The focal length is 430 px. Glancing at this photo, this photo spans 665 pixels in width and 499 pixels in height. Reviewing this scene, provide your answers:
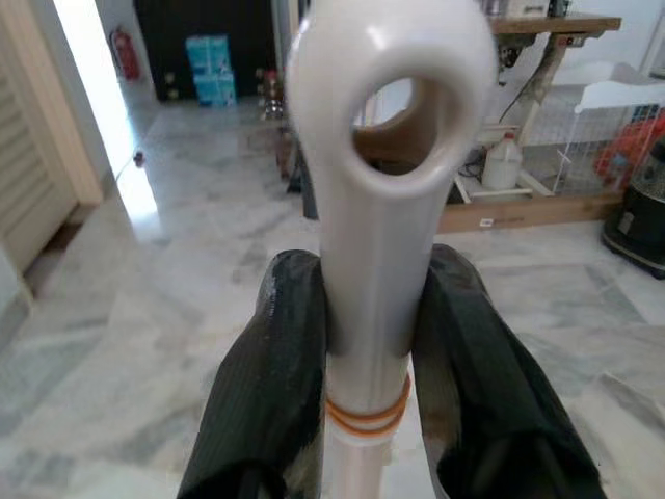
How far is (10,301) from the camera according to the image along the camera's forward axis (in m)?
1.121

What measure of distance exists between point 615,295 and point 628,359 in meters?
0.261

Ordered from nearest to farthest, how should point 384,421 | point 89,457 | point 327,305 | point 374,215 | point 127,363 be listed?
1. point 374,215
2. point 327,305
3. point 384,421
4. point 89,457
5. point 127,363

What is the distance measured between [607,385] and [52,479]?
1.187m

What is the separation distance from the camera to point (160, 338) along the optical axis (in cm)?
112.2

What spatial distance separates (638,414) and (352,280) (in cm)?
111.1

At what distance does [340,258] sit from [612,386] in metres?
1.136

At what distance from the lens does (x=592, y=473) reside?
7.3 cm

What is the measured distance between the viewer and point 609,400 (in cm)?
93.9

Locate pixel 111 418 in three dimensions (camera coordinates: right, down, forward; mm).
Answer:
(-493, 374, 922)

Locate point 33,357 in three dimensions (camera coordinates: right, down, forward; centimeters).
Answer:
(-76.6, 27.8, 106.6)

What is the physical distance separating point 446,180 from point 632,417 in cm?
110.2

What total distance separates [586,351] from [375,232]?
1.187m

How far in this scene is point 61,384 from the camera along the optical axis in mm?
994

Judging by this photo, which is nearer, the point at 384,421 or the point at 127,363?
the point at 384,421

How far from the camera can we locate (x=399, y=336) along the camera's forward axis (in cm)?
8.9

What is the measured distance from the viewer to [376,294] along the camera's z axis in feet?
0.257

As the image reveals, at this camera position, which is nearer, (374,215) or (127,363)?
(374,215)

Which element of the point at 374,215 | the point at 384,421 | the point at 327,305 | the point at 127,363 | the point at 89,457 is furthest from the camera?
the point at 127,363

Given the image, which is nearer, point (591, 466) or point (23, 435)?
point (591, 466)

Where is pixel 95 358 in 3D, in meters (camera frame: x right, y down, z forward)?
(-0.610, 0.280, 1.062)

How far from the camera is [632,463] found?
2.733 ft

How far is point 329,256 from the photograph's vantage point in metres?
0.078
